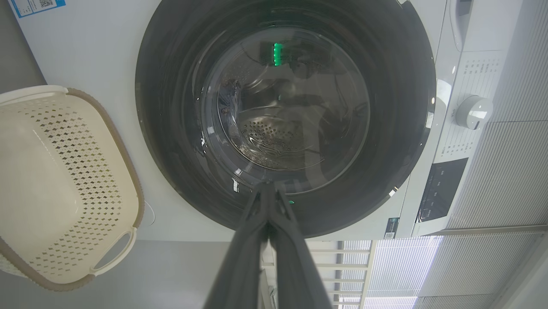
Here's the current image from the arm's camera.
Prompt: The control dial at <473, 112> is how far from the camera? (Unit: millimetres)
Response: about 338 millimetres

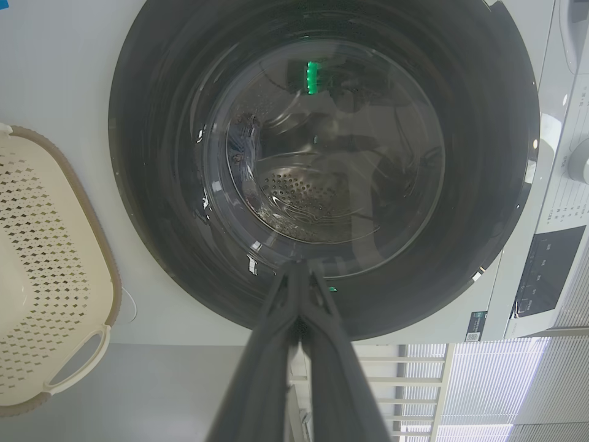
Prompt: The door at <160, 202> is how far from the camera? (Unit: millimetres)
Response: about 386 millimetres

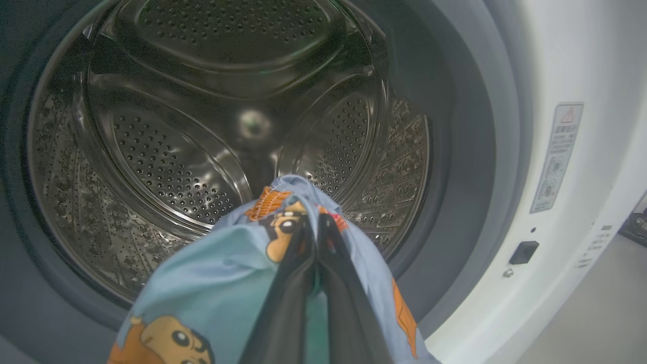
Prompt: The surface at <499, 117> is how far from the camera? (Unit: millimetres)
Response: about 132 millimetres

